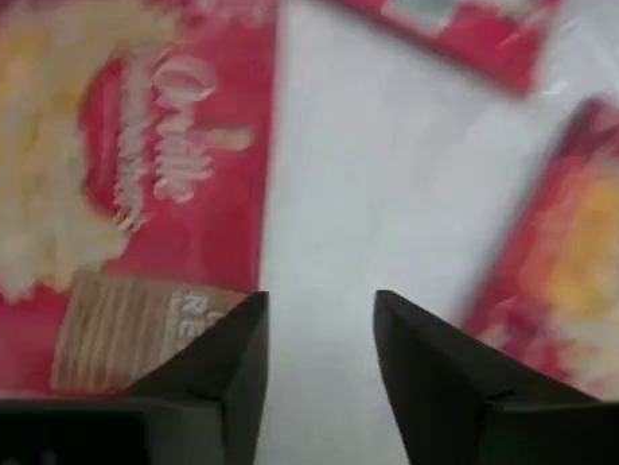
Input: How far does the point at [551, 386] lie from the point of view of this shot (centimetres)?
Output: 6.3cm
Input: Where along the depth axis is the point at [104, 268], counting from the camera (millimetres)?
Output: 102mm
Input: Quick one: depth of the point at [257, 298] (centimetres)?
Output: 9.9cm
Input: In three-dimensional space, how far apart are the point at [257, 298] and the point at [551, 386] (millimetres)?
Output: 59mm
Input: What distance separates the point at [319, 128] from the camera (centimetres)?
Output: 16.3cm
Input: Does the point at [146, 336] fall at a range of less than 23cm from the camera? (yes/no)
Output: Yes
